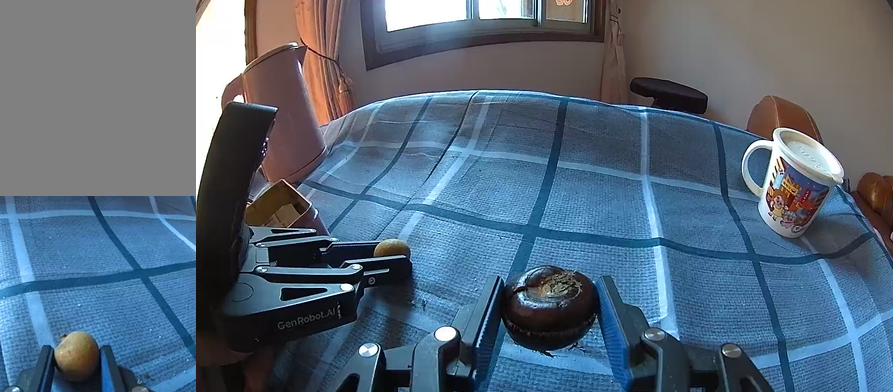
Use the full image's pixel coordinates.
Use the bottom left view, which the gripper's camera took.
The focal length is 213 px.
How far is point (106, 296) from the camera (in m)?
0.17
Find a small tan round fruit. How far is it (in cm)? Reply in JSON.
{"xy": [76, 356], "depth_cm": 10.5}
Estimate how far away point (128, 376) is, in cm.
9.2
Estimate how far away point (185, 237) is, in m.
0.26
